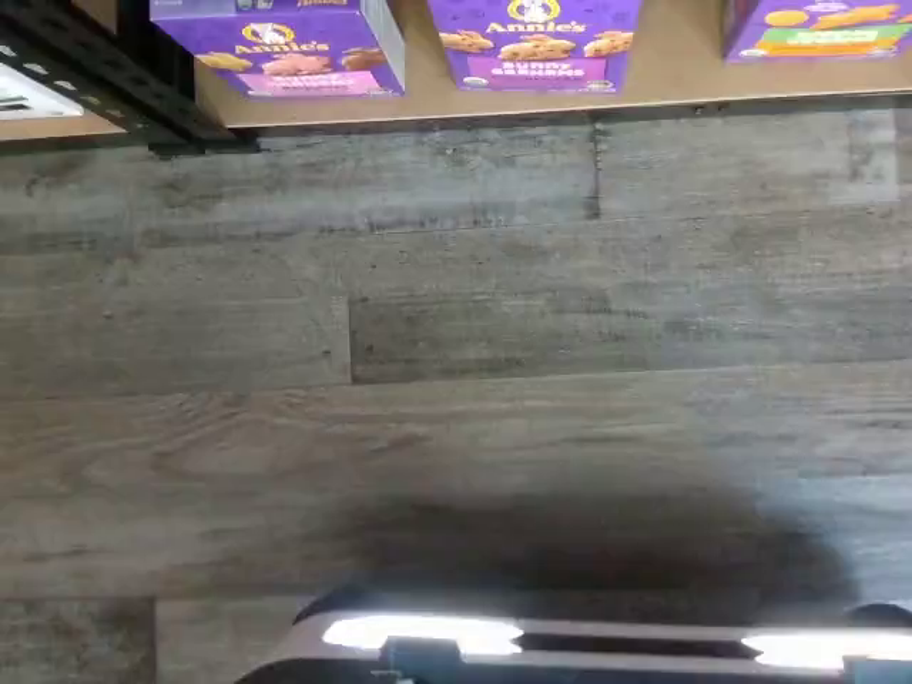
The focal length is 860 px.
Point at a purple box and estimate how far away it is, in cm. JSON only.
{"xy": [277, 49], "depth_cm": 61.0}
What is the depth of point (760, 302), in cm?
77.7
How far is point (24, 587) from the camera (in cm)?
84.3
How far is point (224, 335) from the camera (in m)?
0.828
